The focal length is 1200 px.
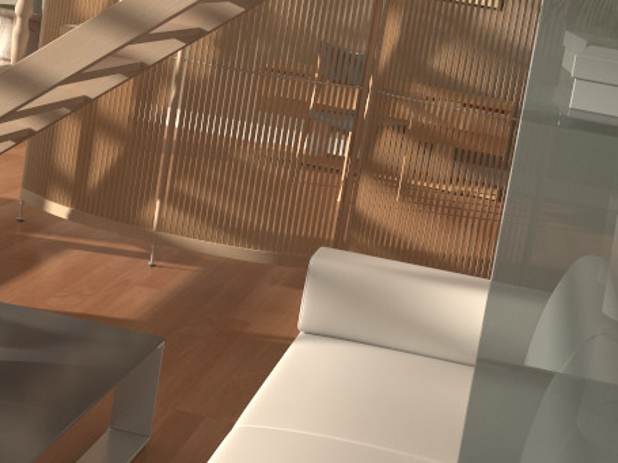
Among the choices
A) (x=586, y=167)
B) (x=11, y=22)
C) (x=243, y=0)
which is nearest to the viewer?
(x=586, y=167)

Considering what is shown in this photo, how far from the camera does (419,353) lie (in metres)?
3.20

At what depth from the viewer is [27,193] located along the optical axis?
5276 mm

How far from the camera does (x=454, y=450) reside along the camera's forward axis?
258 centimetres

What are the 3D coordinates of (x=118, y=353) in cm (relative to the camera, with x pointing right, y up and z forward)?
(-48, -31, 311)

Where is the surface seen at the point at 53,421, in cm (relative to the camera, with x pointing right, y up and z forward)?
(-55, -41, 265)

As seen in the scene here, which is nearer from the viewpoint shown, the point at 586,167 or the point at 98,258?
the point at 586,167

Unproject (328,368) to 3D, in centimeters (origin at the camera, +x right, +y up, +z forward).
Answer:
(5, -33, 295)

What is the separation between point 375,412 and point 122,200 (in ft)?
8.23

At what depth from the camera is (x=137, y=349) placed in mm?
3158

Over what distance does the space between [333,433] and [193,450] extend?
87cm

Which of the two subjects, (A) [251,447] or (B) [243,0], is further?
(B) [243,0]

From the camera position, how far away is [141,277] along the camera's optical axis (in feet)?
15.8

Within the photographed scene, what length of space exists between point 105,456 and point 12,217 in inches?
95.5

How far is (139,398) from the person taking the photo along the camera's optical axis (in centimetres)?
332

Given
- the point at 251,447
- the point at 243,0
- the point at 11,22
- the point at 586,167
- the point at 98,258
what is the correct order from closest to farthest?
1. the point at 586,167
2. the point at 251,447
3. the point at 243,0
4. the point at 98,258
5. the point at 11,22

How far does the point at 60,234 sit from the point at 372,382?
105 inches

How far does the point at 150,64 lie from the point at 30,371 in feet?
6.55

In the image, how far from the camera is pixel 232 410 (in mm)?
3652

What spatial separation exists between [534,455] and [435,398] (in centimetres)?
184

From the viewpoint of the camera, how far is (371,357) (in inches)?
121

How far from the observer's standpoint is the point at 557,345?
3.29ft
